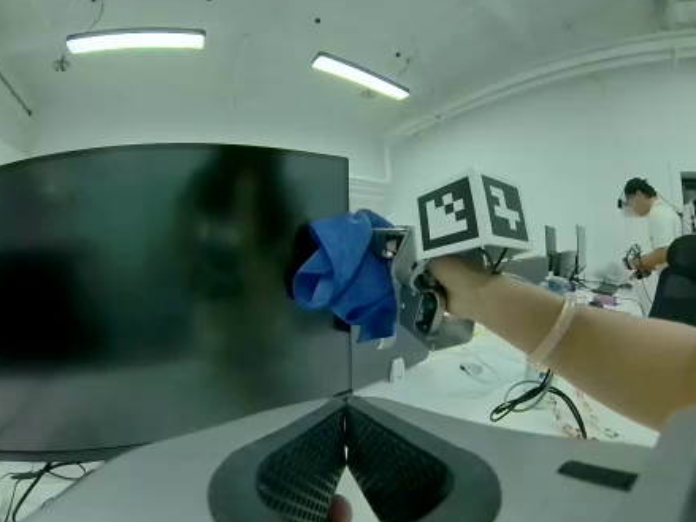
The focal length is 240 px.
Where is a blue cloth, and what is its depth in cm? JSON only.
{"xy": [343, 276], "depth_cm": 26.5}
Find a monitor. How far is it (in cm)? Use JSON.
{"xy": [160, 316], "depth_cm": 21.5}
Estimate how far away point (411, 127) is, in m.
3.056
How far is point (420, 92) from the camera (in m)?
2.694
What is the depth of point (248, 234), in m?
0.251
